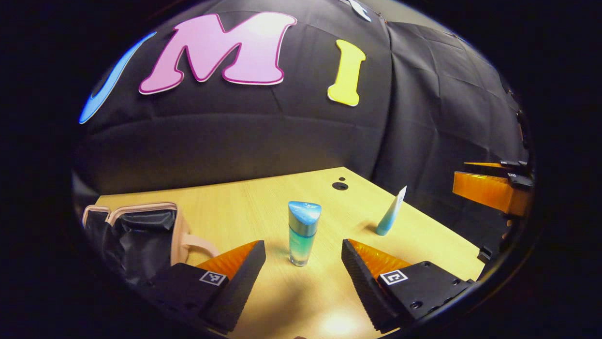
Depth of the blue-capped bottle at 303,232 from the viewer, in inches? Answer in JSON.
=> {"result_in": 6.3}
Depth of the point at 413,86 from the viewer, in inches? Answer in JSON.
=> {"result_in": 20.0}
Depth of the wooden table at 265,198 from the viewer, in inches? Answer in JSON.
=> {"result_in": 16.1}
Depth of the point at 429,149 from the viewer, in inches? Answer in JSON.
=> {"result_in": 21.6}
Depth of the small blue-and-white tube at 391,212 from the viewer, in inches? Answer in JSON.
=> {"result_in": 10.6}
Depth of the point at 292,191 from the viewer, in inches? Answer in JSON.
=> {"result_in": 17.8}
